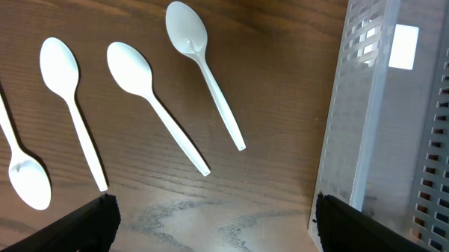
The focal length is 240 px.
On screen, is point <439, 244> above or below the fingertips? Point <439, 244> appears below the fingertips in the image.
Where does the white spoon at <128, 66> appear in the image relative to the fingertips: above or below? In the image, the white spoon at <128, 66> is above the fingertips.
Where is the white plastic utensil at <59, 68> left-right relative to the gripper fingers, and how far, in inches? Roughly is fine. Estimate: 6 inches left.
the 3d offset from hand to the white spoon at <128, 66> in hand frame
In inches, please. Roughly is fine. The move is 3 inches left, 1 inch up and 7 inches forward.
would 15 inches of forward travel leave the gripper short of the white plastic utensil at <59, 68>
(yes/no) no
